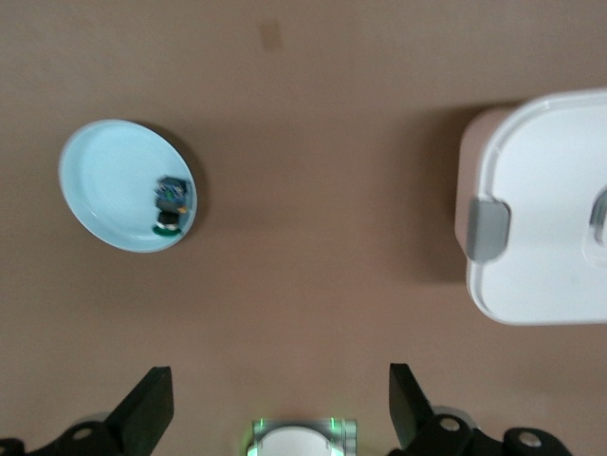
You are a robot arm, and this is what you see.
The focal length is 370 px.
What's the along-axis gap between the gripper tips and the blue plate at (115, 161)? Approx. 34.5 cm.
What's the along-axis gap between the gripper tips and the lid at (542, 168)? Approx. 17.3 cm.
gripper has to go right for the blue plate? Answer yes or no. No
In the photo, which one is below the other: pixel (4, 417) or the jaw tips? Pixel (4, 417) appears below the jaw tips in the photo.
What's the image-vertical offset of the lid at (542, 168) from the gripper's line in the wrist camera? Move 10.4 cm up.
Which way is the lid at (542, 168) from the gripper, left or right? For the lid at (542, 168), it's right.
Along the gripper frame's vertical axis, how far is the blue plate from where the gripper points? It's 12.9 cm up.
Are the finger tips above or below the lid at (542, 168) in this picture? In the picture, the finger tips are below the lid at (542, 168).
